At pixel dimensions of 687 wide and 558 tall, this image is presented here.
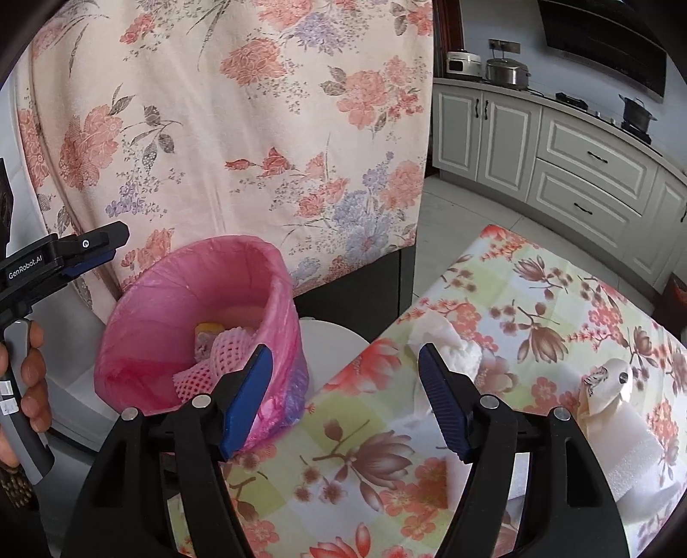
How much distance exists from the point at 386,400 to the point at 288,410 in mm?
87

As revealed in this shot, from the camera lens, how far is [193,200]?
11.99 inches

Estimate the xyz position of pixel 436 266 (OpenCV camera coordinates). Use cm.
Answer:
(42.9, -7.9, 118.8)

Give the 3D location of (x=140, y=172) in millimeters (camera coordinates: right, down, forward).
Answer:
(-251, -136, 230)

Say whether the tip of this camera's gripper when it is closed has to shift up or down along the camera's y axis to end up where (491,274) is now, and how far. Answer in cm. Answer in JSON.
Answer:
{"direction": "up", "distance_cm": 4.8}

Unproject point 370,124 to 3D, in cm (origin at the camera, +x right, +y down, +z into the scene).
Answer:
(4.5, -28.1, 40.6)

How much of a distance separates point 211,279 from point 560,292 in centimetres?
47.2

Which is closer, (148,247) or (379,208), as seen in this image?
(148,247)

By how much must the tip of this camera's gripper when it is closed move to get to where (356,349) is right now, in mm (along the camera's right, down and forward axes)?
(17, 70, 288)

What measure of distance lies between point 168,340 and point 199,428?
340 millimetres

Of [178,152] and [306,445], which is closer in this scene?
[306,445]

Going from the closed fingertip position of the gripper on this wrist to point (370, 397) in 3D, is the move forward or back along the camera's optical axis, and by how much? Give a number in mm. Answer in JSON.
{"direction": "forward", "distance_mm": 93}

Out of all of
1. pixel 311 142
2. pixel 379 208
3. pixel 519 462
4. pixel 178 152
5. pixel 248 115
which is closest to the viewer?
pixel 519 462

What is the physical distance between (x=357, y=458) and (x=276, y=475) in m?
0.071

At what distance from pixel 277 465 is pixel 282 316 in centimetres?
13.3

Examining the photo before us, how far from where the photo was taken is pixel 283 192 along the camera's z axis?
1.222 ft

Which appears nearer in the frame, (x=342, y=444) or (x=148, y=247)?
(x=342, y=444)

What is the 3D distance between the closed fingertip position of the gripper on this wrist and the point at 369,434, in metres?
0.116

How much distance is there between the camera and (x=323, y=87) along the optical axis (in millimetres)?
318

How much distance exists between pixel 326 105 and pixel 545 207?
150.5 cm

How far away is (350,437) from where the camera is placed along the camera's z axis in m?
0.198

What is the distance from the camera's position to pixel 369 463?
179mm

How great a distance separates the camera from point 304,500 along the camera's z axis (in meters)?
0.161

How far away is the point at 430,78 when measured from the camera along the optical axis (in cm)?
40.0

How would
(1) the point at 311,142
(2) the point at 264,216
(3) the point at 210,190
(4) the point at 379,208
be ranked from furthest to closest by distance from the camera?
(4) the point at 379,208
(2) the point at 264,216
(1) the point at 311,142
(3) the point at 210,190

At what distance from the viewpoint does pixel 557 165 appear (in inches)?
39.09

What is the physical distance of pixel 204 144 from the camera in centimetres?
27.2
